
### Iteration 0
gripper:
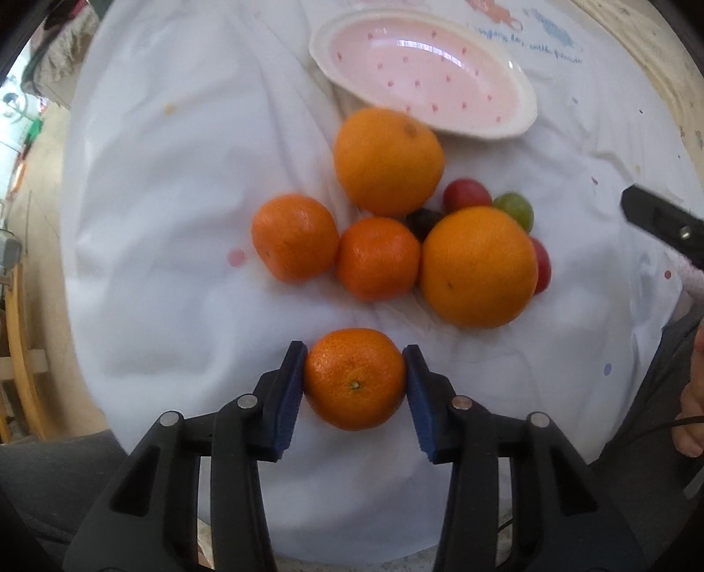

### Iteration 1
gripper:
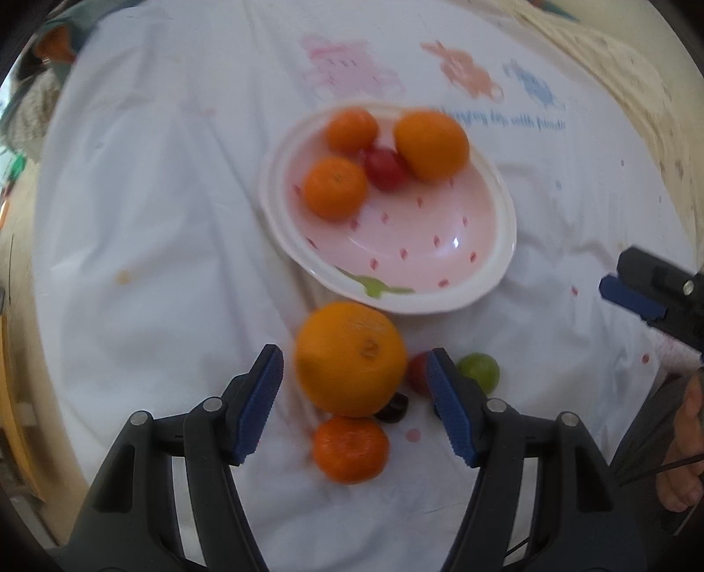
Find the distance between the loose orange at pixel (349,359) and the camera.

That's 12.1 centimetres.

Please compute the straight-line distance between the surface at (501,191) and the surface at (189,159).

I get 25.9 centimetres.

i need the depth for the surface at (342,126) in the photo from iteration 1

The camera is 18.2 centimetres from the surface at (342,126) in the photo from iteration 1.

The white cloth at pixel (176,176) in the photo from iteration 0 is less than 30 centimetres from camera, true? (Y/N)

Y

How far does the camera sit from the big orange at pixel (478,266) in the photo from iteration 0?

Close to 11.5 centimetres.

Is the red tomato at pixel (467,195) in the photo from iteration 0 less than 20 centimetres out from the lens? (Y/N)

Y

